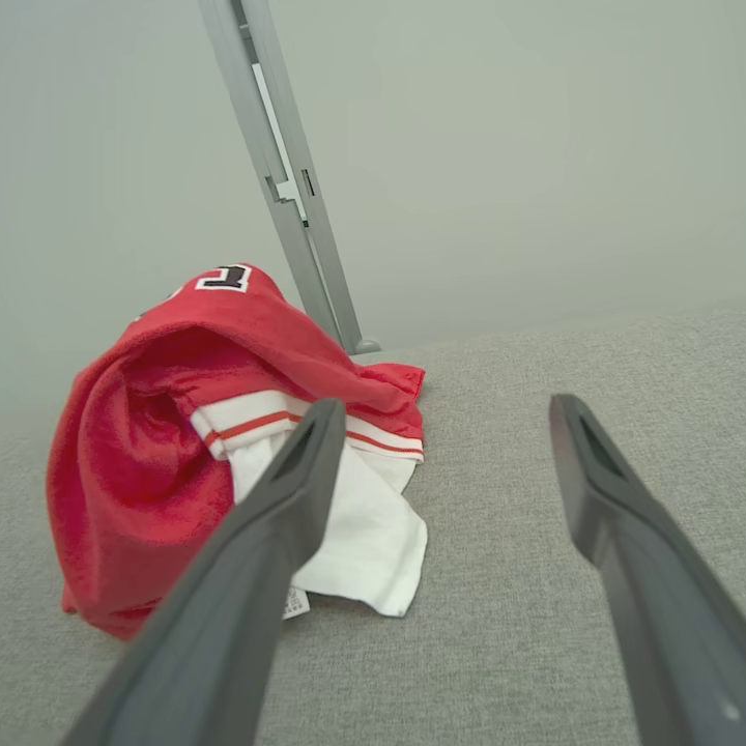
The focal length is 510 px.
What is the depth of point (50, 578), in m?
0.277
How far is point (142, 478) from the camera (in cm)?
18.0
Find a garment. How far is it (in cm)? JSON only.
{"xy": [149, 456], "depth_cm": 17.9}
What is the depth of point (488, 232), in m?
0.712
